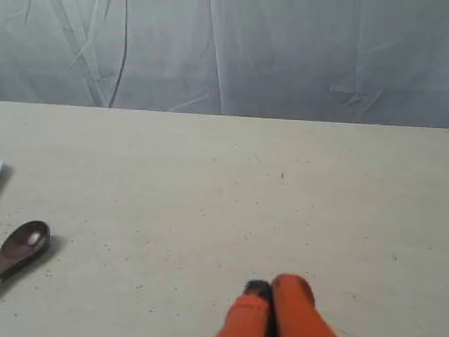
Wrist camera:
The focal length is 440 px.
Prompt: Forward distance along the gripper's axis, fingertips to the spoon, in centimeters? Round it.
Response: The spoon is 27 cm ahead.

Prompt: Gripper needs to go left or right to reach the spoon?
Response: Left, no doubt.

